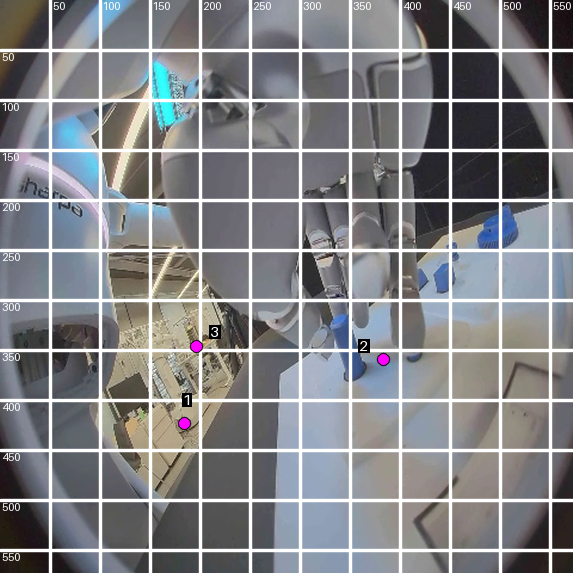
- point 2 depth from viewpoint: 11.9 centimetres
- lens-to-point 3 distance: 263.9 centimetres
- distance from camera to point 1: 158.1 centimetres
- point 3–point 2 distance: 325.3 centimetres
